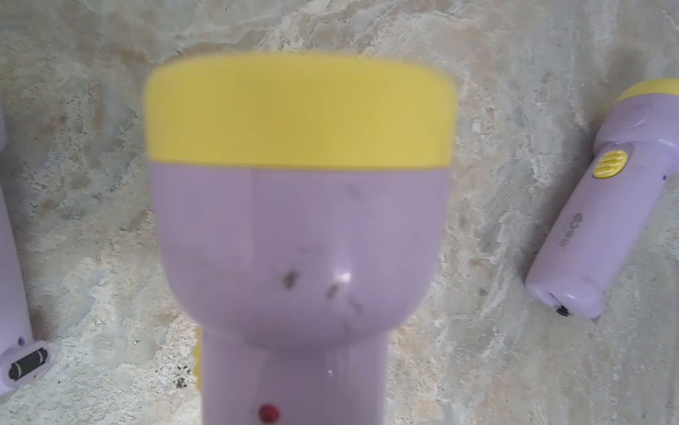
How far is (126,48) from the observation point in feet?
0.542

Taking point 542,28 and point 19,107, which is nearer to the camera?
point 19,107

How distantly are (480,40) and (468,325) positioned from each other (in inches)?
5.89

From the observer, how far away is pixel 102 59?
0.161 meters

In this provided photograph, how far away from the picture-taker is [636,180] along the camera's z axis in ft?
0.722

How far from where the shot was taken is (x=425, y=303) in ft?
0.687

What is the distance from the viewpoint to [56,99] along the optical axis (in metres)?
0.154

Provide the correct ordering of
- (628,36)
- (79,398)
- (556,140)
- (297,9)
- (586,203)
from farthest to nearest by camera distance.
(628,36) > (556,140) > (586,203) > (297,9) > (79,398)

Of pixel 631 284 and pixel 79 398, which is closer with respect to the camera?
pixel 79 398

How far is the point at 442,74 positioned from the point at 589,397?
0.212 m

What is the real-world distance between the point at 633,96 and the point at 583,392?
167mm

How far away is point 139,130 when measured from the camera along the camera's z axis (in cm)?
16.5

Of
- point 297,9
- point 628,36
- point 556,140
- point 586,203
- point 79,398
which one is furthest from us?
point 628,36

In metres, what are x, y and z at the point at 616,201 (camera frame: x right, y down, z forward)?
(0.146, -0.003, 0.219)

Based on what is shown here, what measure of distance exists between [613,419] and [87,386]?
0.320m

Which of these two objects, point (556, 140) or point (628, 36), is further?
point (628, 36)

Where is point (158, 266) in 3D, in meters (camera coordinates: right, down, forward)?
(-0.086, 0.024, 0.162)

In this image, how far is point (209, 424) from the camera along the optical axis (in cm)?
6.5

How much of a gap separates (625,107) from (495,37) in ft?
0.267

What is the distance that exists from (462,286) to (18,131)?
232 millimetres

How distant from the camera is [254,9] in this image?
0.612 feet

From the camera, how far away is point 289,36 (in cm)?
19.1

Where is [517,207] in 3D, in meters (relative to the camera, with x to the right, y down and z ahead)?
(0.103, 0.000, 0.233)
